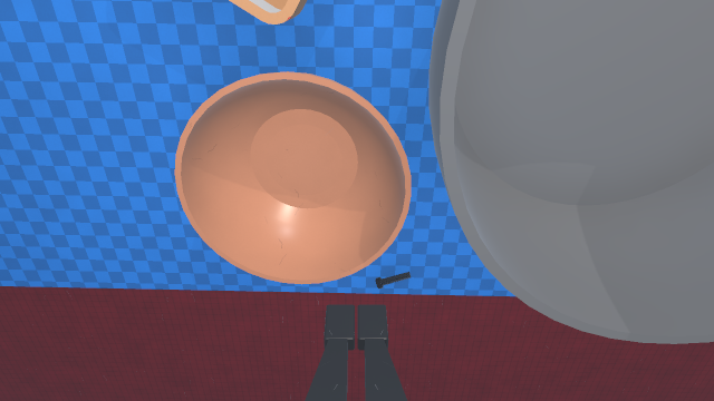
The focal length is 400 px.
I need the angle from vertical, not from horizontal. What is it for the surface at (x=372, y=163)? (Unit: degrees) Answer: 46°
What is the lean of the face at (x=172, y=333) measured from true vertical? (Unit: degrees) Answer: 90°
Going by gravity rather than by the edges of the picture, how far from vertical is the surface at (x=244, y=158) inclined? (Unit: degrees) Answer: 53°
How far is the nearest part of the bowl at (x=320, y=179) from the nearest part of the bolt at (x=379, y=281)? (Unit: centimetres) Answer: 5.0 cm
